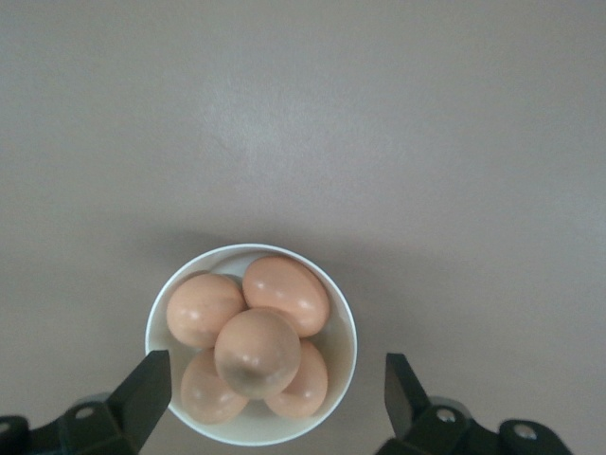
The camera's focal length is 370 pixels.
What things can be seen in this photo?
A white bowl, brown eggs, a plain greyish surface and two black gripper fingers.
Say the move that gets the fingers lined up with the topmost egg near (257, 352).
1.2 centimetres to the left, then 0.0 centimetres up
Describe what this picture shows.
A white bowl filled with brown eggs sits on a plain greyish surface, with the black fingers of a gripper on either side of the bottom of the view.
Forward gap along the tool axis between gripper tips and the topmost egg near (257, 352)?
1.0 centimetres
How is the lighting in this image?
Soft and somewhat dim
